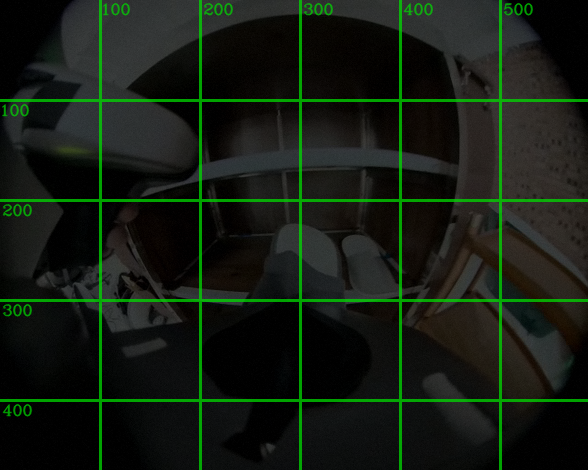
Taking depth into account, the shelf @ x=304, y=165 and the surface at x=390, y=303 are 49 centimetres apart.
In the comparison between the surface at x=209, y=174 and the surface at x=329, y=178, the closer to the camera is the surface at x=209, y=174.
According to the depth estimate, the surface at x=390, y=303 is 38 centimetres from the camera.
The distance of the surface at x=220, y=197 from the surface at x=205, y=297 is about 47 centimetres.
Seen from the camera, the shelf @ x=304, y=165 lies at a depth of 18 centimetres.
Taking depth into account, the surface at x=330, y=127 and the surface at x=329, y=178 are 21 centimetres apart.
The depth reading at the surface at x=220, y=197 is 61 centimetres.
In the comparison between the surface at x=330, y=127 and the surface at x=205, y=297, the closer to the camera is the surface at x=205, y=297.
